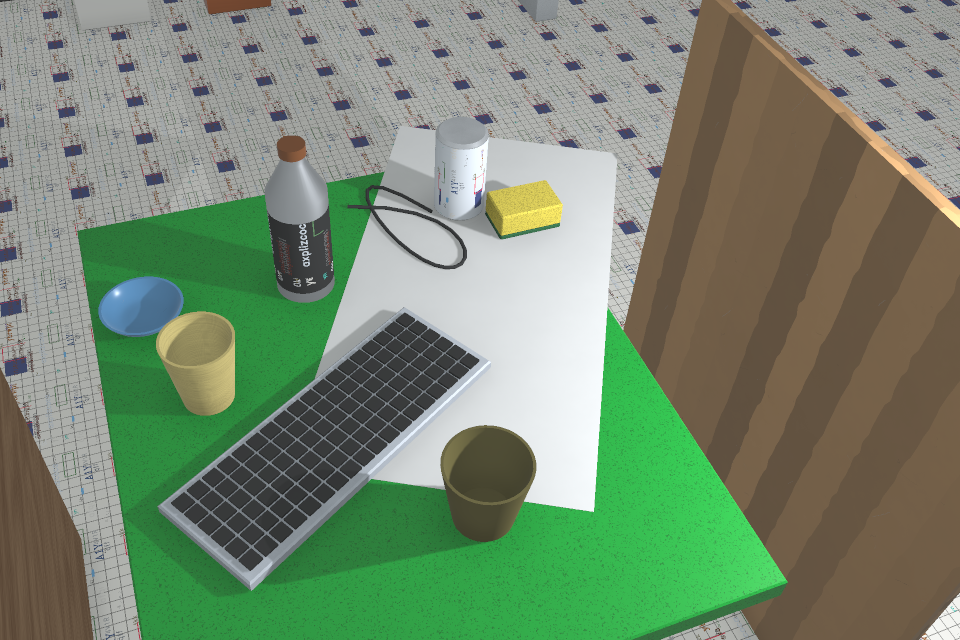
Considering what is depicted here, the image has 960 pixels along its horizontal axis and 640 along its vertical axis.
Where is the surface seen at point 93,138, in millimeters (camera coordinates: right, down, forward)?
(-977, -459, 2434)

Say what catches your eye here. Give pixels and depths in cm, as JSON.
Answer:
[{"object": "cup", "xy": [196, 349], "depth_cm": 102.7}, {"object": "bottle", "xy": [299, 225], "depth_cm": 105.6}]

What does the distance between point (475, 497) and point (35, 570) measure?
25.44 inches

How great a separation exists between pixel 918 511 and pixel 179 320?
2.897 ft

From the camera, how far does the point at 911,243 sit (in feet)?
3.495

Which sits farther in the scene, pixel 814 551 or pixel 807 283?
pixel 814 551

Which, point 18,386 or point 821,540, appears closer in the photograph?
point 821,540

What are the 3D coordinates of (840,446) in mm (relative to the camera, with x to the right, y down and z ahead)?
(476, 167, 1271)

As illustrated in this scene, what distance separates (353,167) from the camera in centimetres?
241.0

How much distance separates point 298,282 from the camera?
111.9cm

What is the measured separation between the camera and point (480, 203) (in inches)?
49.38

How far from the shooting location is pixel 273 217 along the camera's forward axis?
1.059 m

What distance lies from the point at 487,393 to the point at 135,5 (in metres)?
2.219

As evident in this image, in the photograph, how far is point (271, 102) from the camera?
2583 millimetres

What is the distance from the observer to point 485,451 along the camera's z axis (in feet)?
3.091

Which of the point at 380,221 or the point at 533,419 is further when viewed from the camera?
the point at 380,221

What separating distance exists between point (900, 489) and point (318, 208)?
2.546 ft

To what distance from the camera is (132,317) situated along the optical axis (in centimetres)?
110.7
